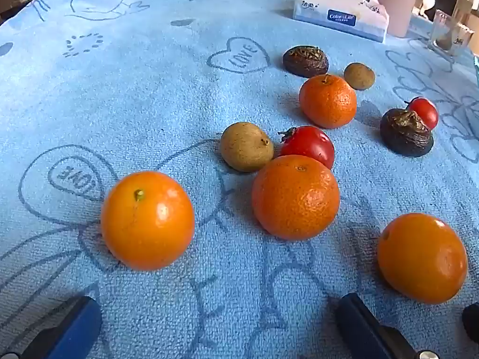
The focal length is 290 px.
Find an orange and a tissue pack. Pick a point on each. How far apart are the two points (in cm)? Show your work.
Orange: pixel (146, 212), depth ~ 9.4 cm
Tissue pack: pixel (345, 8), depth ~ 27.4 cm
Gap across the image ~ 32.4 cm
Depth gap = 27.4 - 9.4 = 18.0 cm
Total distance = sqrt(gap across the image**2 + depth gap**2) = sqrt(32.4**2 + 18.0**2) = 37.1 cm
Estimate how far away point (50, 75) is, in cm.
22.4
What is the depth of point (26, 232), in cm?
12.9
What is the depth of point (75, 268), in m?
0.12
